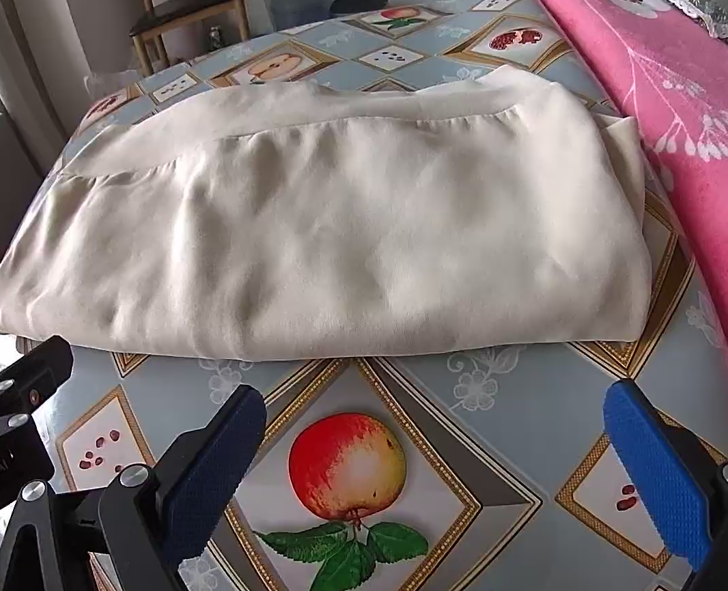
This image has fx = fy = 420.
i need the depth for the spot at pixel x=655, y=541 That's 134mm.
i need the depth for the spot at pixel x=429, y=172 That's 252mm.
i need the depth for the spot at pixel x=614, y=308 That's 174mm.
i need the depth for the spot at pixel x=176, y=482 That's 73mm.
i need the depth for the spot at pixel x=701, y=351 That's 172mm.
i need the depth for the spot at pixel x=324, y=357 That's 203mm.
